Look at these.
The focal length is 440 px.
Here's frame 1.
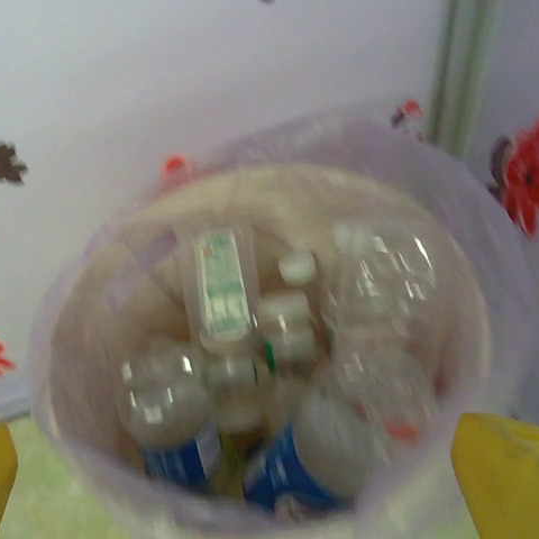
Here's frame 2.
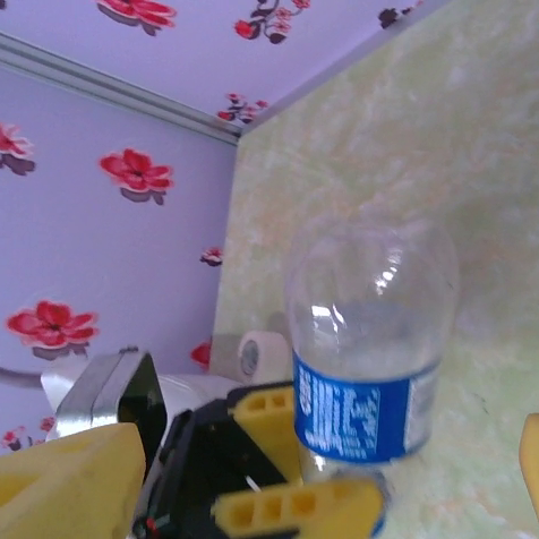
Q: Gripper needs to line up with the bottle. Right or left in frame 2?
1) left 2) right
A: 2
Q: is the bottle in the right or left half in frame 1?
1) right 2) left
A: 2
